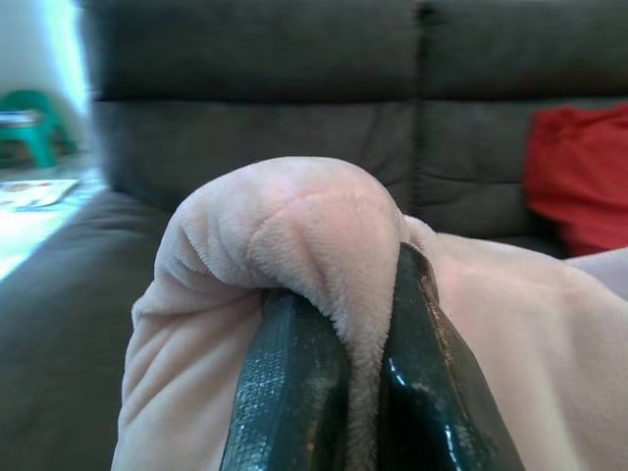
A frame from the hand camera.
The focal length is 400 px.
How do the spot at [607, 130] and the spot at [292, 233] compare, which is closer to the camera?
Between the spot at [607, 130] and the spot at [292, 233], the one more in the foreground is the spot at [292, 233].
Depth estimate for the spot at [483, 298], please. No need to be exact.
The camera is separated from the spot at [483, 298] by 4 inches.
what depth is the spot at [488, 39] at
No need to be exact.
The spot at [488, 39] sits 33 inches from the camera.
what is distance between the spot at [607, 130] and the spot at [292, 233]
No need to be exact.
The segment joining the spot at [607, 130] and the spot at [292, 233] has a length of 41 inches.
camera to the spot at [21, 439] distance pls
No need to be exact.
Seen from the camera, the spot at [21, 439] lies at a depth of 14 inches.
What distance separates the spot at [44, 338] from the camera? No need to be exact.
The distance between the lens and the spot at [44, 338] is 17 inches.
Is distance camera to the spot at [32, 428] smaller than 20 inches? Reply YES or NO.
YES
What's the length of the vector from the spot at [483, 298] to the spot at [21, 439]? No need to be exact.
The straight-line distance between the spot at [483, 298] and the spot at [21, 439] is 16 inches.
